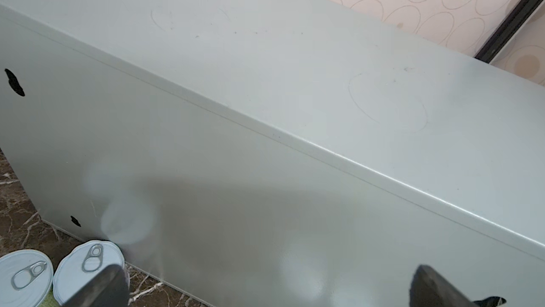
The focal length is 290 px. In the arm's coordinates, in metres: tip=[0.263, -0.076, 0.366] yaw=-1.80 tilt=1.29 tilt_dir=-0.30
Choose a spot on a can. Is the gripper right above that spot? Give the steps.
Can: at (9, 300)
Going straight down, the gripper lands at: (257, 298)
Gap right in the picture ≈ -0.215 m
Gap up in the picture ≈ 0.070 m
Picture right, in the arm's axes = (cos(yaw), sin(yaw)) = (cos(-1.80), sin(-1.80)) = (-0.227, -0.974)
Picture up, in the arm's axes = (-sin(yaw), cos(yaw)) = (0.974, -0.227)
Move = gap right × picture right + gap up × picture up = -0.215 × (-0.227, -0.974) + 0.070 × (0.974, -0.227) = (0.117, 0.194) m
Goal = tip + move = (0.263, -0.076) + (0.117, 0.194) = (0.380, 0.118) m
Distance to move = √(0.117² + 0.194²) = 0.227 m
Lined up (within 0.02 m)? 0.227 ≥ 0.02, so no
